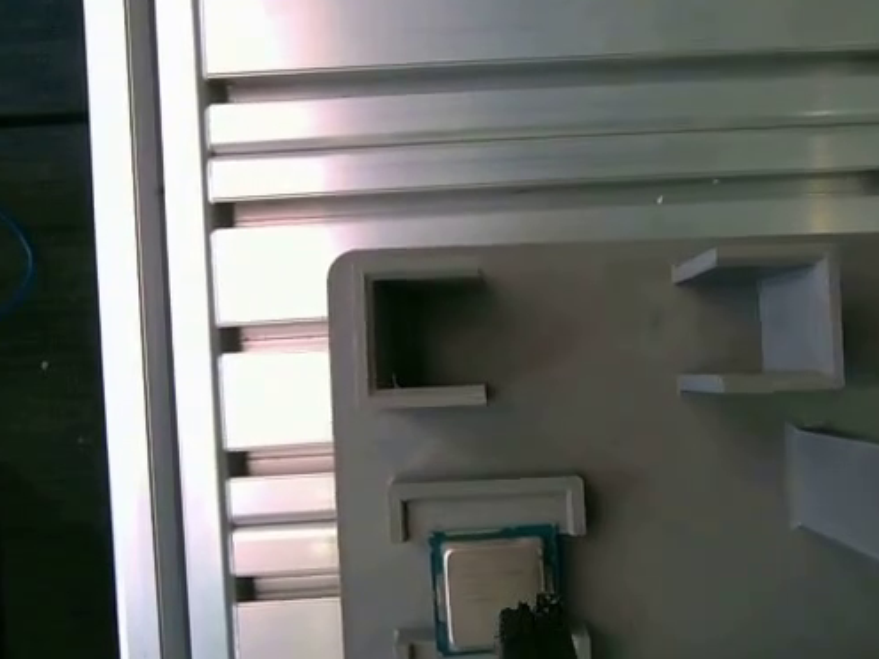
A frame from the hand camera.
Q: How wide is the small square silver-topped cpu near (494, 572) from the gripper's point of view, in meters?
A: Best guess: 0.030 meters.
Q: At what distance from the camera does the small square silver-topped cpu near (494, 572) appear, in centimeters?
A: The depth is 20.3 centimeters.
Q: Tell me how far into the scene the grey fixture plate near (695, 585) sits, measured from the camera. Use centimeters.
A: 21.9 centimeters.
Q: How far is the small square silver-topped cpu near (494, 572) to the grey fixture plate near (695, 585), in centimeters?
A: My estimate is 6.5 centimeters.
